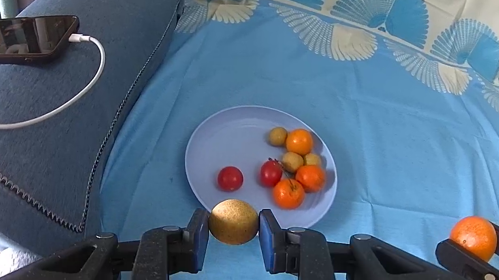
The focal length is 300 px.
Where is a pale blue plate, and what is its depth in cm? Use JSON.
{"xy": [233, 136], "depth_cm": 41.2}
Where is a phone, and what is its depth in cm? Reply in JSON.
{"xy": [19, 40], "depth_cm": 24.7}
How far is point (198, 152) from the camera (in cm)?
38.1
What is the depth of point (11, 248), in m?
0.22
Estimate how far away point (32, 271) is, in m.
0.06
